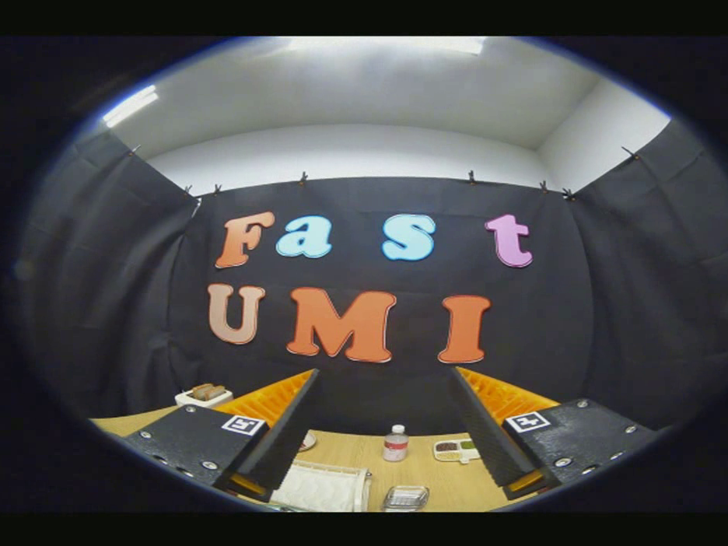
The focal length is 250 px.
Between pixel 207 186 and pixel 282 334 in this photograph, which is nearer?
pixel 282 334

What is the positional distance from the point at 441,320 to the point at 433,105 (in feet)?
5.128

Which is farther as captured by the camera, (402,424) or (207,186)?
(207,186)

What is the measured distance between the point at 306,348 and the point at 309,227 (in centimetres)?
48.4

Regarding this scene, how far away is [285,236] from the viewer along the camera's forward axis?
35.86 inches

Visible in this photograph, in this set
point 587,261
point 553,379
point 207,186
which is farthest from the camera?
point 207,186

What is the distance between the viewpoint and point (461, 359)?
2.299 ft

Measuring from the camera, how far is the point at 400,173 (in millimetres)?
1352

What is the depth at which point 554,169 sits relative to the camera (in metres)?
1.318

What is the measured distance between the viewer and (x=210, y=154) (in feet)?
4.854

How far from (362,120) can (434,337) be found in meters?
1.630

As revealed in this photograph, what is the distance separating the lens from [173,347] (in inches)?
32.61

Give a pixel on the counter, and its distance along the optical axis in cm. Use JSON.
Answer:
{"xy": [356, 453], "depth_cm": 60.3}

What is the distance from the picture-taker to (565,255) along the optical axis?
2.468ft

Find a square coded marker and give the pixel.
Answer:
(243, 424)

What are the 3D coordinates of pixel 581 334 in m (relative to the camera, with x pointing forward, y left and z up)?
(0.658, -0.798, -0.251)

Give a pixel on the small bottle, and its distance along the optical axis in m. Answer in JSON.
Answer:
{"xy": [396, 443], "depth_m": 0.549}

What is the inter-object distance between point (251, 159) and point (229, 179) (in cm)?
20.7

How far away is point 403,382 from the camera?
0.704 m

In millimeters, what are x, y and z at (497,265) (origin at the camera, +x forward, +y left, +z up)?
(776, -447, 33)
